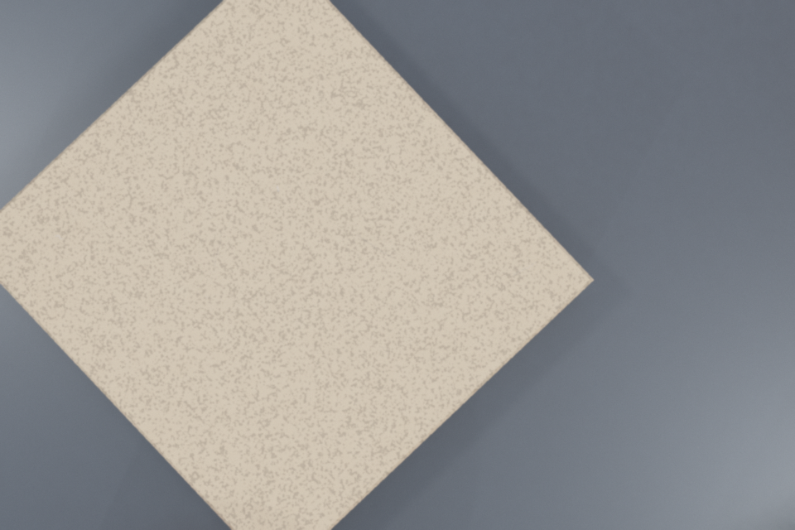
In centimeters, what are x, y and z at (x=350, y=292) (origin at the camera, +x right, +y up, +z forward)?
(-1.2, -0.7, 26.8)

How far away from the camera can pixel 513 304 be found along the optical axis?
10.55 inches

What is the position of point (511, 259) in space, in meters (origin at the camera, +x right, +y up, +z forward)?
(0.028, 0.001, 0.268)

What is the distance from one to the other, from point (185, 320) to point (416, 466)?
0.074 metres

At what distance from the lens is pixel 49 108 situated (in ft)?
0.955

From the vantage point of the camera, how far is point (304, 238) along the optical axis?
268 mm

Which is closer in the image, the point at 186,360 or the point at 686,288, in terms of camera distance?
the point at 186,360

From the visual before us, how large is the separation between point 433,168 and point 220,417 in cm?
8.1

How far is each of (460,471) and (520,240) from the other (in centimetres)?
6.7

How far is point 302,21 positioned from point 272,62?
0.013 m

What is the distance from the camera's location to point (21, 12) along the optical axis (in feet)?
0.956

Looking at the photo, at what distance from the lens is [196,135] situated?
0.881 feet

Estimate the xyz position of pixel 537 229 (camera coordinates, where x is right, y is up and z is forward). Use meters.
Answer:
(0.035, 0.009, 0.268)

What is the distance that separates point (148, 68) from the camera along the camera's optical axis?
0.291 metres

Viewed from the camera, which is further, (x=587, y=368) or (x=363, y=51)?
(x=587, y=368)

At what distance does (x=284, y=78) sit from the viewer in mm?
269

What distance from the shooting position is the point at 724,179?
291 mm

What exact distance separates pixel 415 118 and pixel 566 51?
0.051 m

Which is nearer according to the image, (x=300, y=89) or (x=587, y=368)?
(x=300, y=89)

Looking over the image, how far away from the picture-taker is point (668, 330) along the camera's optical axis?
290 mm

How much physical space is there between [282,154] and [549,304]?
3.00 inches
